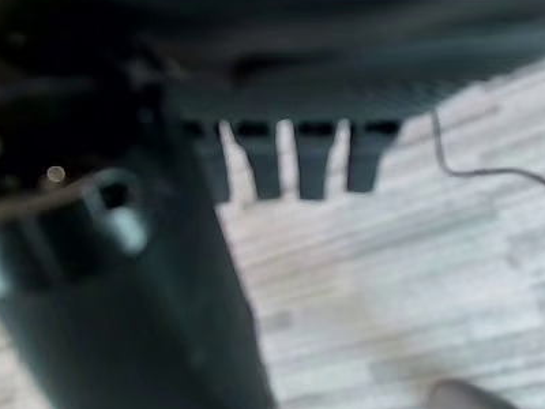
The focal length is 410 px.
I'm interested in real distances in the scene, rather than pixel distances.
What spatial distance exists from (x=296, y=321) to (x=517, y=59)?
2.199 ft

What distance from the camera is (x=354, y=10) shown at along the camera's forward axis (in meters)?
0.053

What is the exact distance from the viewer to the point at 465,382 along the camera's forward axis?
0.561m

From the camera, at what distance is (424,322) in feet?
1.963

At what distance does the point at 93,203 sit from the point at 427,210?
0.630 metres

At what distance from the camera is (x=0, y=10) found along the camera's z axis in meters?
0.058

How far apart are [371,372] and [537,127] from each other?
0.448 m

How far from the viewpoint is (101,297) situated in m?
0.069

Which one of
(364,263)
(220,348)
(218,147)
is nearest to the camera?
(220,348)

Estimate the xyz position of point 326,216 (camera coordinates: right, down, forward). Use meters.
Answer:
(0.094, 0.020, 0.710)

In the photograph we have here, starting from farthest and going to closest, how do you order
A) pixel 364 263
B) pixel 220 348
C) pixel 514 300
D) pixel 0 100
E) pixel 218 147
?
1. pixel 364 263
2. pixel 514 300
3. pixel 218 147
4. pixel 220 348
5. pixel 0 100

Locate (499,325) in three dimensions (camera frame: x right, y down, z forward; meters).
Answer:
(0.319, 0.169, 0.555)

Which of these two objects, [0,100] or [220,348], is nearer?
[0,100]

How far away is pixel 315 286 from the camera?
2.265 ft

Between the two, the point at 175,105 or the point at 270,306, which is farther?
the point at 270,306

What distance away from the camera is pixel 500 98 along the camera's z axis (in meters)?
0.619

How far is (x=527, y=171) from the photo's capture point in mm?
580

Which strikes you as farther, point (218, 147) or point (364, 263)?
point (364, 263)

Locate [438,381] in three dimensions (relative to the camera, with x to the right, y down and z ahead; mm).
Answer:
(238, 253, 575)

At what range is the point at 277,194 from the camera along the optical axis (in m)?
0.140

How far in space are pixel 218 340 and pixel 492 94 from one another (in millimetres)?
682

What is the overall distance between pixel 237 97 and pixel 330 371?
0.652m

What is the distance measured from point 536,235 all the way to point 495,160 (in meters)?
0.126
